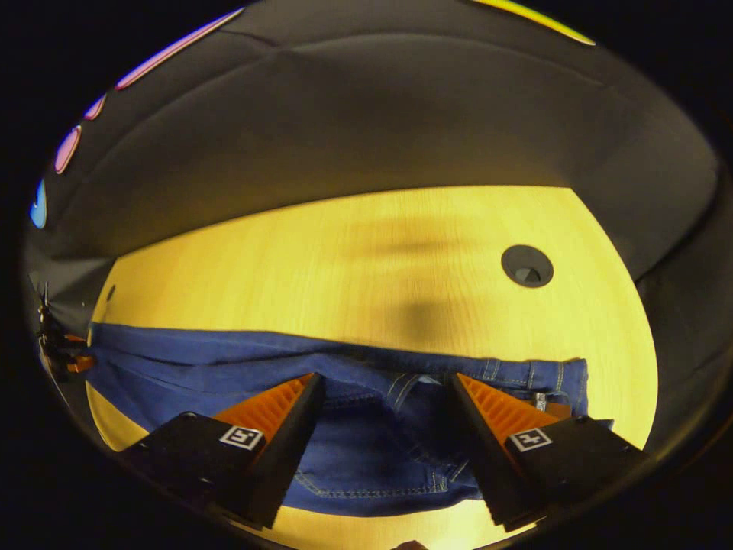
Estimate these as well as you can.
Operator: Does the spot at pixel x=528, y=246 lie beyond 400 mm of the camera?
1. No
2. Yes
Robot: 1. No
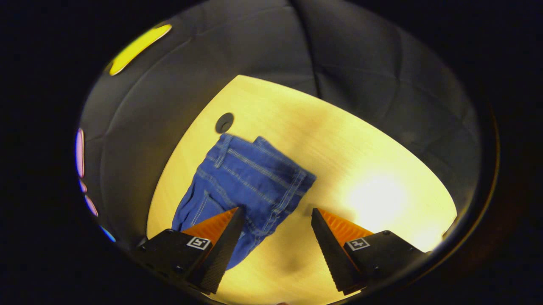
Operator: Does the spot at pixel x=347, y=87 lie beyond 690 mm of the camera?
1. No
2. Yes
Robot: 1. No
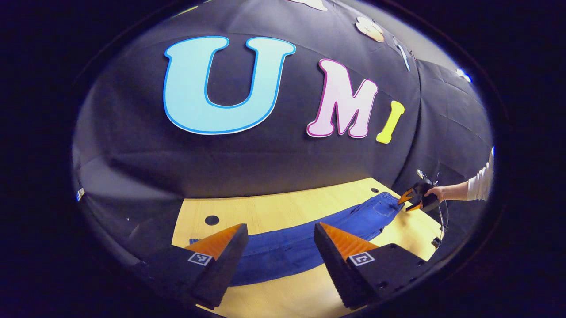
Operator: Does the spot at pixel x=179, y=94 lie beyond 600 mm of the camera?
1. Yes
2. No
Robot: 2. No
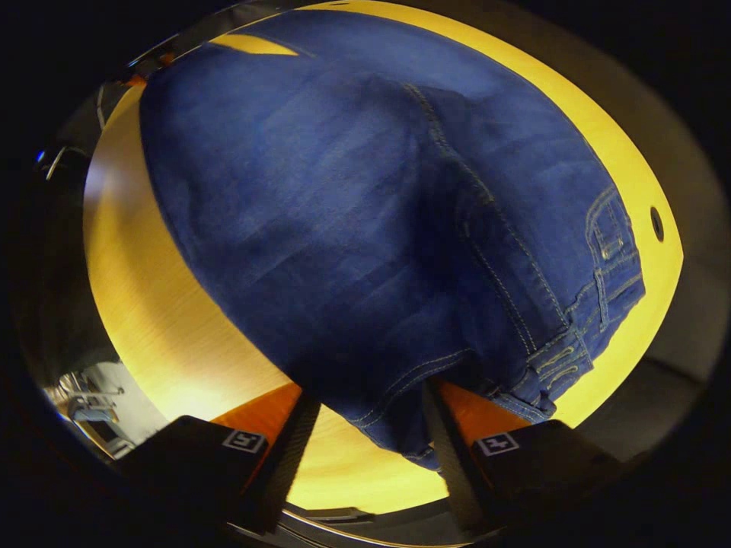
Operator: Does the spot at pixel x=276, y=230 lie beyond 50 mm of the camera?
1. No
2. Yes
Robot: 2. Yes
